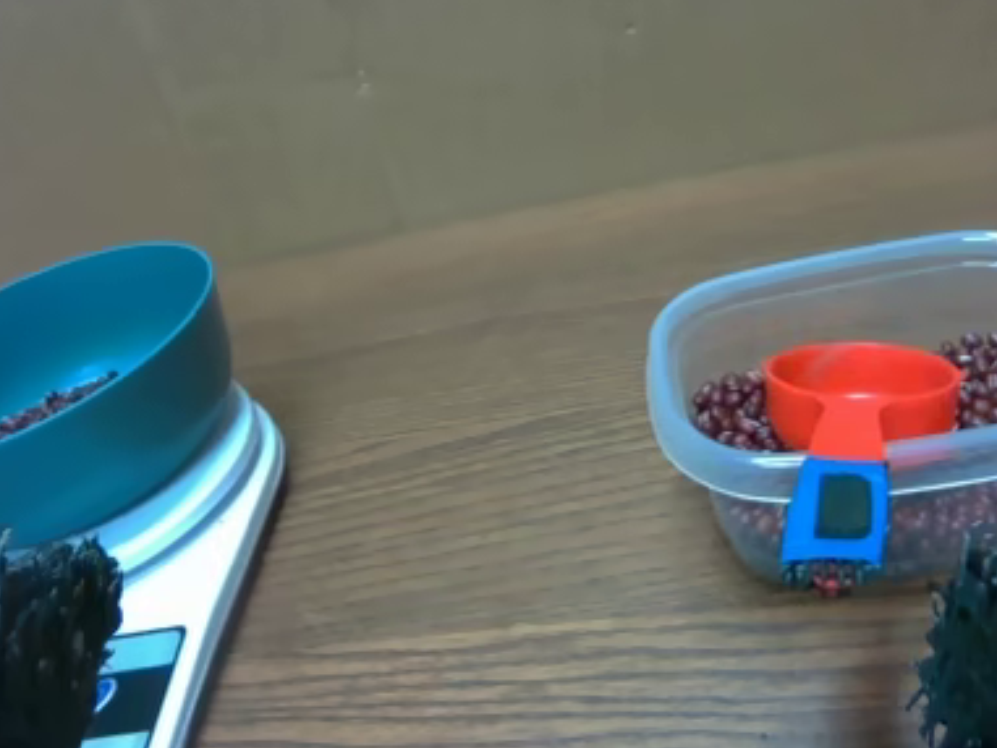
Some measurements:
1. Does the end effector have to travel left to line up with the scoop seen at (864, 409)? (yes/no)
no
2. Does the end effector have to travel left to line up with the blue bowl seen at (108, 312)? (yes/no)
yes
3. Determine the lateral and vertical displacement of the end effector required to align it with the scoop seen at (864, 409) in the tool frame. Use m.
The alignment correction needed for the scoop seen at (864, 409) in gripper coordinates is 0.100 m right and 0.073 m down.
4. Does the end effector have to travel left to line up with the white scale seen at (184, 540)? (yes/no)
yes
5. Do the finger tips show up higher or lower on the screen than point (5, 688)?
The finger tips are higher in the picture.
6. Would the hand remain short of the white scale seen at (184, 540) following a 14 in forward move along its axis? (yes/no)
no
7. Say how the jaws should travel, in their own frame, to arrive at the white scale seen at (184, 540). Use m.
Using the gripper's own axes, the move from the fingertips to the white scale seen at (184, 540) is 0.147 m left, 0.174 m down and 0.202 m forward.
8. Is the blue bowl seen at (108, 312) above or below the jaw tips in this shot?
In the shot, the blue bowl seen at (108, 312) is above the jaw tips.
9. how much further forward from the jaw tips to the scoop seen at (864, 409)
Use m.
The fingertips would come level with the scoop seen at (864, 409) after a forward move of 0.148 m.
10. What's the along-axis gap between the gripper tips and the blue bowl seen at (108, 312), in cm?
Projected onto the approach axis, the distance from the fingertips to the blue bowl seen at (108, 312) comes to 32.5 cm.
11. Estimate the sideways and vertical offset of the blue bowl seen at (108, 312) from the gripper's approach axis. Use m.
Aligning the claw with the blue bowl seen at (108, 312) in the gripper frame takes 0.227 m left and 0.130 m down.
